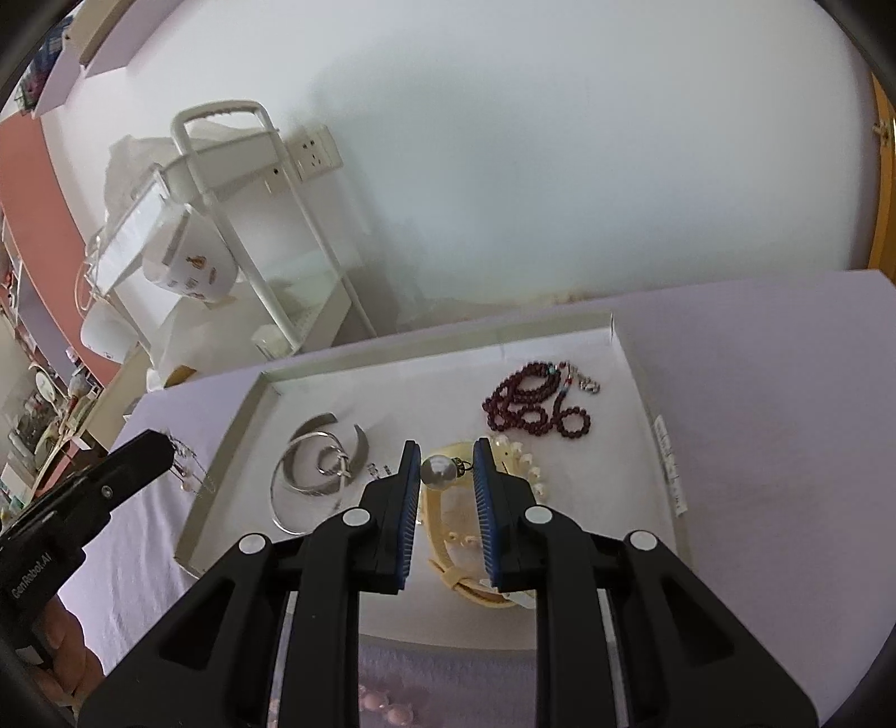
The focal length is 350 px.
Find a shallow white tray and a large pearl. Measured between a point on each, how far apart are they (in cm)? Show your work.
Shallow white tray: at (421, 390), depth ≈ 23.9 cm
Large pearl: at (437, 471), depth ≈ 12.1 cm
Gap across the image ≈ 2.5 cm
Depth gap = 23.9 - 12.1 = 11.8 cm
Total distance = √(gap across the image² + depth gap²) = √(2.5² + 11.8²) = 12.1 cm
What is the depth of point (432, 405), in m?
0.228
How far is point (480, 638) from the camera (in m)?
0.116
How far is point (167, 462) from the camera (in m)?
0.107
